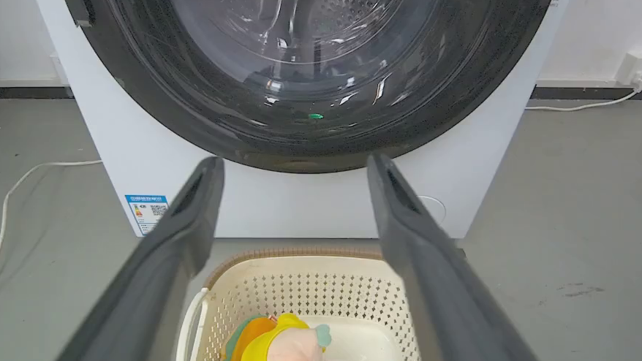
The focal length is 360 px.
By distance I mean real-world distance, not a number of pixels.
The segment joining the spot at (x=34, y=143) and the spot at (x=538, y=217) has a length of 123.7 centimeters.
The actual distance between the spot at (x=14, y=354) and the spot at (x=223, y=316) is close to 34.7 centimeters.
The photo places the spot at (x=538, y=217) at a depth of 76.0 centimeters.
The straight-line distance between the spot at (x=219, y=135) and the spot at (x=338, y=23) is 20.5 centimeters.
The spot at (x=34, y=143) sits 89.3 centimeters from the camera.
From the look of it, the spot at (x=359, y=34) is 42.9 centimeters from the camera.
